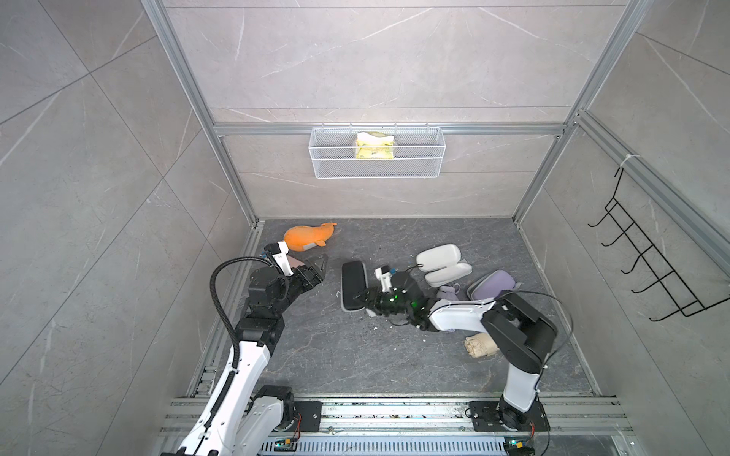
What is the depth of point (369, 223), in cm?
122.1
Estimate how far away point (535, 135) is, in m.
0.97
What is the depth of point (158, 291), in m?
0.73
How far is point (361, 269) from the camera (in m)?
0.92
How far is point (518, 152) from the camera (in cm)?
101.6
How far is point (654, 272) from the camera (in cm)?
66.7
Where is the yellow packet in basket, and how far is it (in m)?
(369, 144), 0.888 m
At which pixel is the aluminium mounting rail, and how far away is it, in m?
(564, 417), 0.767 m
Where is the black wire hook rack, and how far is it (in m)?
(645, 252), 0.689 m
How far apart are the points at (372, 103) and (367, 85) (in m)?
0.06
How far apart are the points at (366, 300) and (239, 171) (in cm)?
73.0
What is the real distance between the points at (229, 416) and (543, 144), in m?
1.19
